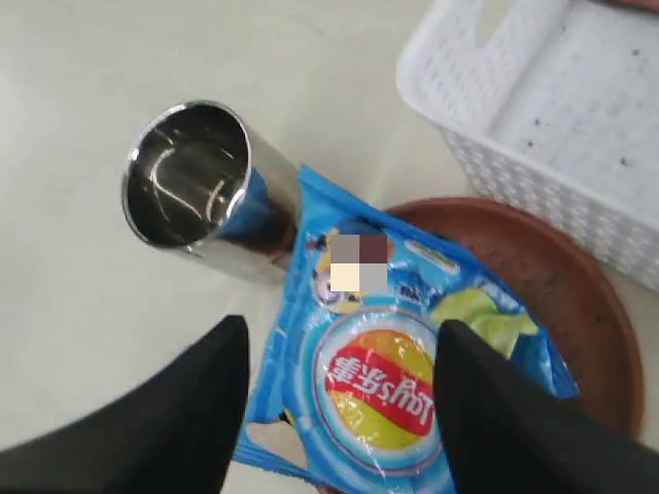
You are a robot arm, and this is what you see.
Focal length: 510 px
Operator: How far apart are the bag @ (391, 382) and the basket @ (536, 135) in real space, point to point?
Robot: Looks like 14.4 centimeters.
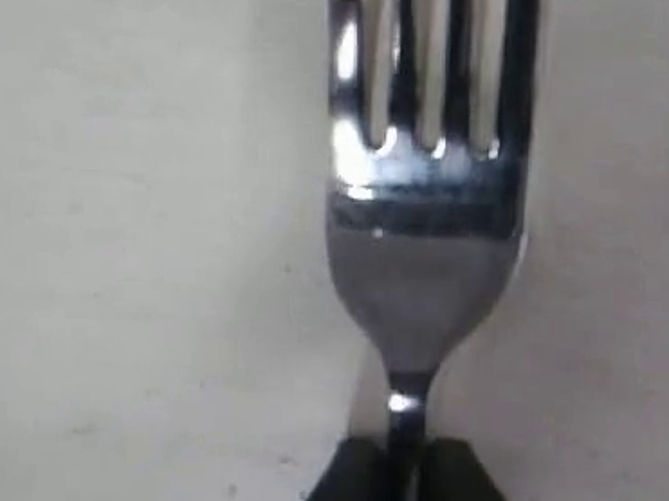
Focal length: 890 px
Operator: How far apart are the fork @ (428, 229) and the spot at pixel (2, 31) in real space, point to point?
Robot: Looks like 6.2 centimeters.
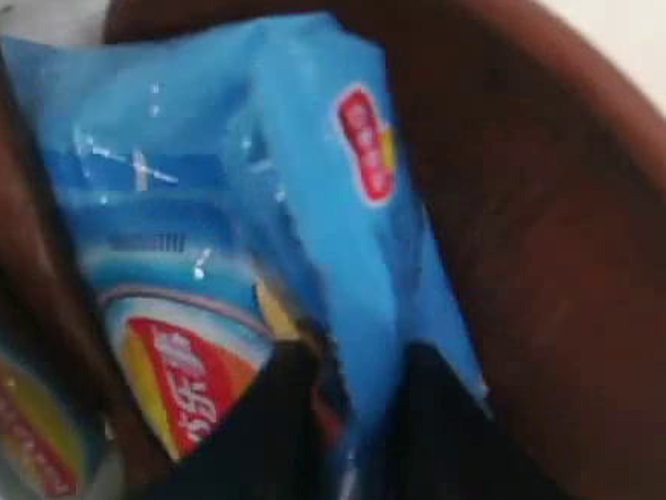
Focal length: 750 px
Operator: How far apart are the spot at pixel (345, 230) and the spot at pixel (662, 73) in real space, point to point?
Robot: Looks like 22.9 centimeters.
